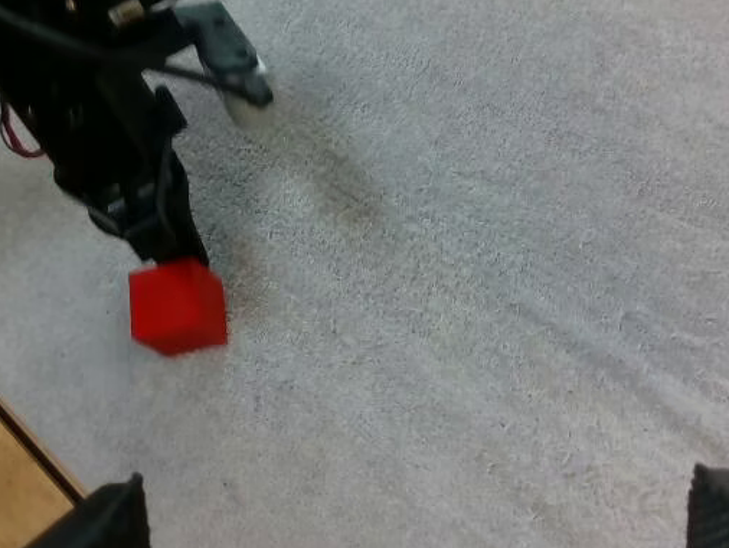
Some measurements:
Operator: How far is the red cube seen at x=176, y=305 away from point x=545, y=221?
Robot: 20.4 centimeters.
Operator: Tell me the distance from the viewpoint to the red cube seen at x=176, y=305.
Robot: 46.8 centimeters.
Operator: depth from camera for point x=382, y=41
Robot: 58.5 centimeters.
